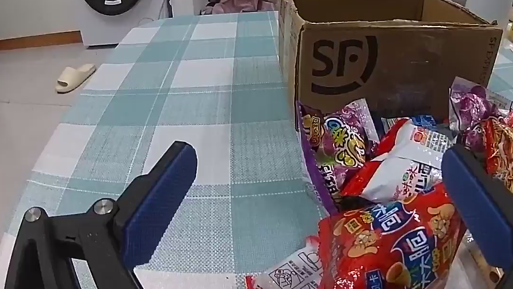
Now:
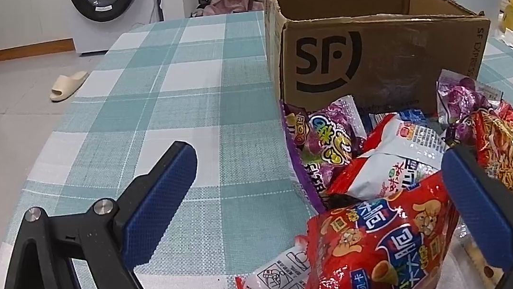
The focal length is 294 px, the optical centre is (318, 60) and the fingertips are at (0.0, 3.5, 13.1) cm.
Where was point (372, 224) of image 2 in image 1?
[387, 226]
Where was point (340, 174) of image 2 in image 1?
[354, 176]
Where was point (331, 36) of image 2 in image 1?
[348, 39]
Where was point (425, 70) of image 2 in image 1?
[438, 77]
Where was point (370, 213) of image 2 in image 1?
[385, 215]
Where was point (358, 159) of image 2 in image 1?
[371, 162]
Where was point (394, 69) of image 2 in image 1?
[408, 75]
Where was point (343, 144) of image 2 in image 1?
[356, 147]
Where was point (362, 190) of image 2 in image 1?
[376, 192]
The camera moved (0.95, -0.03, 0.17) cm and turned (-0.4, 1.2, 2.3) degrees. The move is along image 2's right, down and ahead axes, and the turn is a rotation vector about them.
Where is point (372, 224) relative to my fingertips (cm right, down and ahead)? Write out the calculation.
Same point in image 1: (387, 226)
Lens distortion: too large to triangulate
Depth by eye ≈ 13.6 cm
Right of the camera ≈ 2.8 cm
Down from the camera ≈ 8.6 cm
Offset = (right, down, depth) - fingertips = (2.8, 8.6, 13.6) - (0.0, 3.5, 13.1) = (2.8, 5.1, 0.5) cm
Between the fingers? no
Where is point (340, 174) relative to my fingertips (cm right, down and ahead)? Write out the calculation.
Same point in image 1: (354, 176)
Lens distortion: too large to triangulate
Depth by eye ≈ 20.7 cm
Right of the camera ≈ 1.7 cm
Down from the camera ≈ 8.5 cm
Offset = (right, down, depth) - fingertips = (1.7, 8.5, 20.7) - (0.0, 3.5, 13.1) = (1.7, 5.0, 7.6) cm
Between the fingers? no
